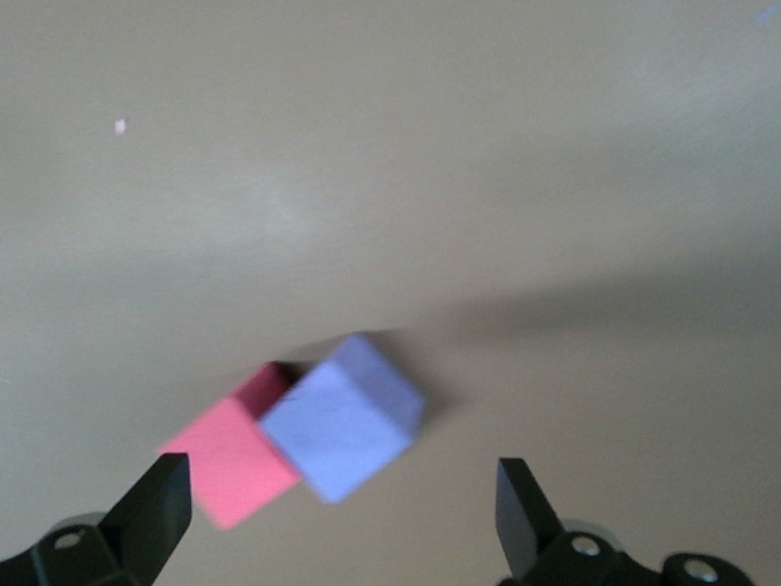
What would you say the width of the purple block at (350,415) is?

Looks like 3 in.

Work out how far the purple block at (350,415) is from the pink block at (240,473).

3 in or so.

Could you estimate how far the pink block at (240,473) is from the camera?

Looks like 11 in.

